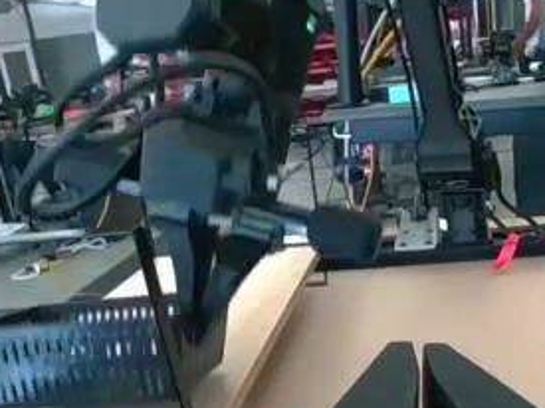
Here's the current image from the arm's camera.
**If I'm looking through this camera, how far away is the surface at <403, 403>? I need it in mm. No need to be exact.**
77

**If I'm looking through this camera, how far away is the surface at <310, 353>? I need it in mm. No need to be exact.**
563

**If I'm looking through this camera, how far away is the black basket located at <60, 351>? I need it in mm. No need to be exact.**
385

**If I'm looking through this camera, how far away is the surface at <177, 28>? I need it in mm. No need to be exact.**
302

